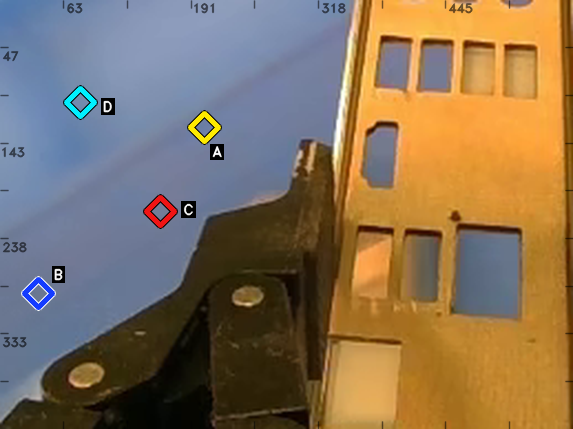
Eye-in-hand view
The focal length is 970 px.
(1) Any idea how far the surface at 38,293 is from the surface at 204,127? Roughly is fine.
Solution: Around 78 millimeters
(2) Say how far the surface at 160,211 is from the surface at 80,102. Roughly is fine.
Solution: Around 42 millimeters
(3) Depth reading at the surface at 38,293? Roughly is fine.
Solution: Around 298 millimeters
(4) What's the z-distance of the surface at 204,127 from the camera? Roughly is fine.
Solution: Around 333 millimeters
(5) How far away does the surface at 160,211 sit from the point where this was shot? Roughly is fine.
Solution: Around 312 millimeters
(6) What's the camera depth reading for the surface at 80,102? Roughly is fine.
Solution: Around 312 millimeters
